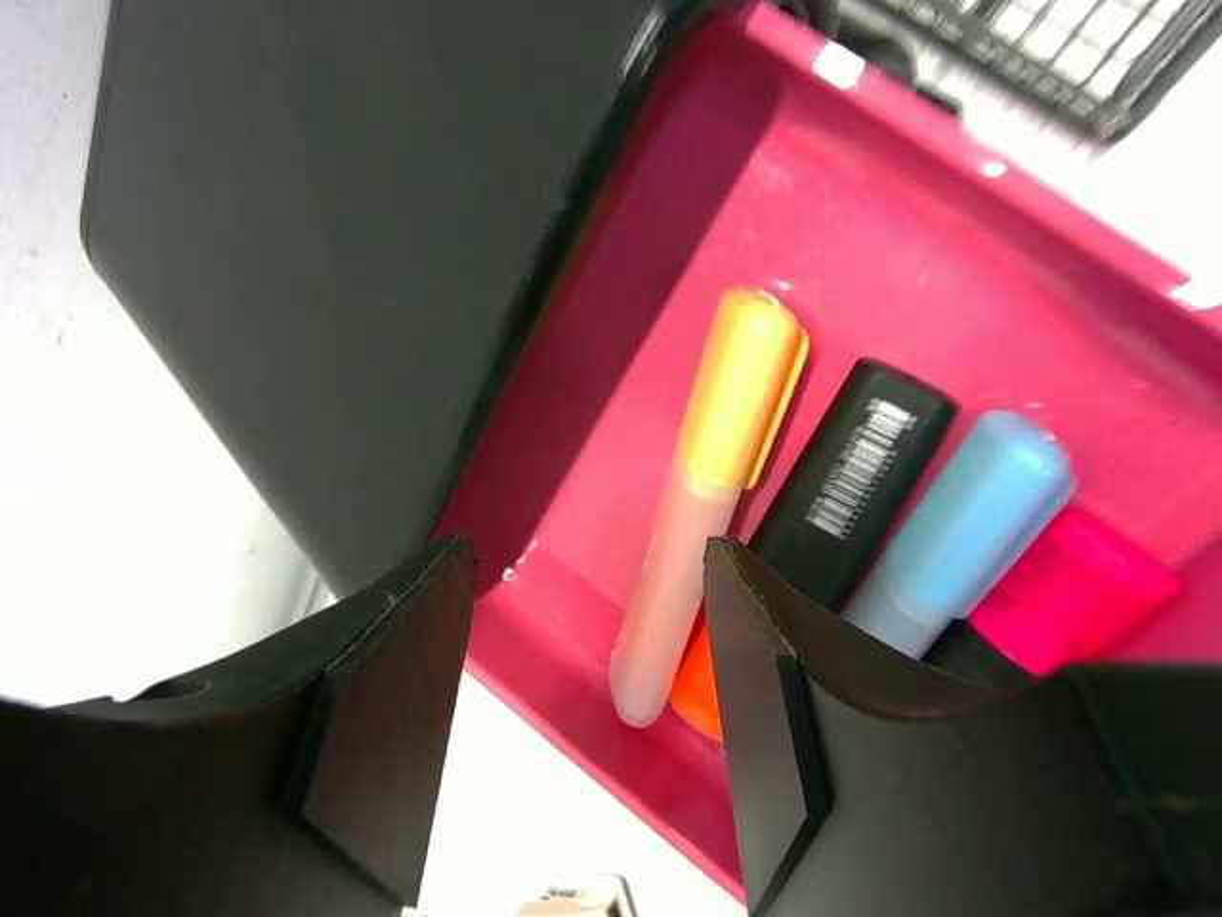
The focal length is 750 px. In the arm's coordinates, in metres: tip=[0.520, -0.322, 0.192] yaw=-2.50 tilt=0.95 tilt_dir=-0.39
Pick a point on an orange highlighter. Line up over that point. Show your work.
Orange highlighter: at (757, 344)
Going straight down, the gripper lands at: (681, 523)
Gap right in the image ≈ 0.021 m
Gap up in the image ≈ 0.041 m
Image right, in the arm's axes = (cos(yaw), sin(yaw)) = (cos(-2.50), sin(-2.50)) = (-0.801, -0.598)
Image up, in the arm's axes = (-sin(yaw), cos(yaw)) = (0.598, -0.801)
Move = gap right × image right + gap up × image up = 0.021 × (-0.801, -0.598) + 0.041 × (0.598, -0.801) = (0.008, -0.045) m
Target = tip + move = (0.520, -0.322) + (0.008, -0.045) = (0.528, -0.367) m
Distance to move = √(0.008² + (-0.045)²) = 0.046 m
Lined up before the move (within 0.02 m)? 0.046 ≥ 0.02, so no
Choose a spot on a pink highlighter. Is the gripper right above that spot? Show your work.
Pink highlighter: at (1083, 583)
Going straight down, the gripper lands at: (681, 523)
Gap right in the image ≈ 0.082 m
Gap up in the image ≈ -0.007 m
Image right, in the arm's axes = (cos(yaw), sin(yaw)) = (cos(-2.50), sin(-2.50)) = (-0.801, -0.598)
Image up, in the arm's axes = (-sin(yaw), cos(yaw)) = (0.598, -0.801)
Move = gap right × image right + gap up × image up = 0.082 × (-0.801, -0.598) + (-0.007) × (0.598, -0.801) = (-0.070, -0.043) m
Target = tip + move = (0.520, -0.322) + (-0.070, -0.043) = (0.450, -0.365) m
Distance to move = √((-0.070)² + (-0.043)²) = 0.082 m
Lined up (within 0.02 m)? 0.082 ≥ 0.02, so no
